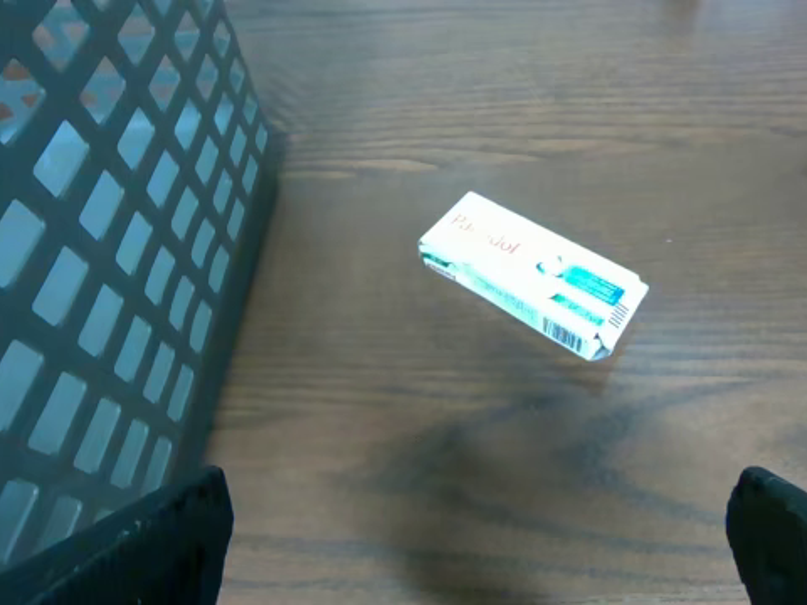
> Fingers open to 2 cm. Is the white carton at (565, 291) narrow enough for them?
no
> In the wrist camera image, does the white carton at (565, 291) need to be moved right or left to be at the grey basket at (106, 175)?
left
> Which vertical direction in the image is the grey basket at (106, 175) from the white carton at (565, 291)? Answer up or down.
up
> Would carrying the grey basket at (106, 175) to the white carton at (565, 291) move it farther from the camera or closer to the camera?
farther
